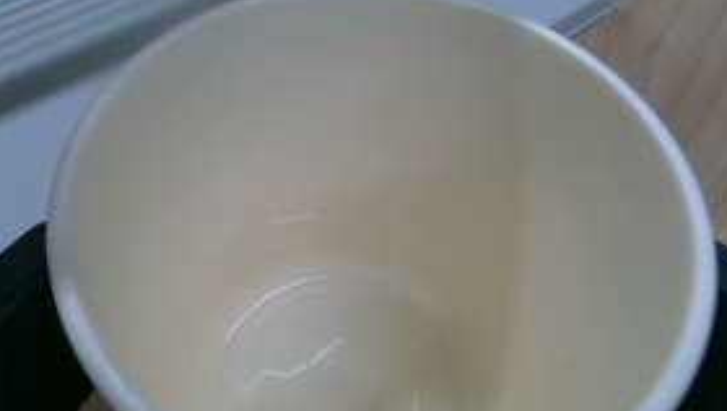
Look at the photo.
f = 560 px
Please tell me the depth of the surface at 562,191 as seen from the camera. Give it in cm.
about 9.7 cm

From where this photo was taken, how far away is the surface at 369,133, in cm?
about 11.3 cm

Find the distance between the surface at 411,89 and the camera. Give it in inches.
about 4.1 in

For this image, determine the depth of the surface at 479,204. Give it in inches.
about 4.4 in

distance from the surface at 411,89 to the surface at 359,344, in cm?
about 6.1 cm

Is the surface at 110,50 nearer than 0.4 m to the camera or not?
yes

